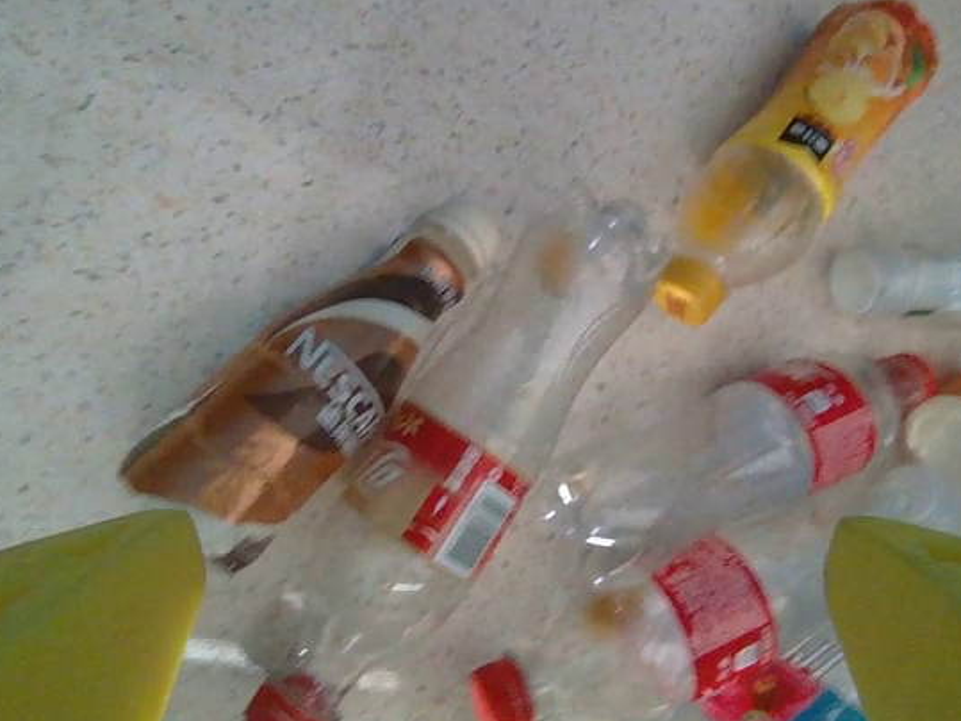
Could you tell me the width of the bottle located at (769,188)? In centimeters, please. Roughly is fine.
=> It measures about 5 centimeters.
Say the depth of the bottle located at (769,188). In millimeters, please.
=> Its depth is about 317 millimeters.
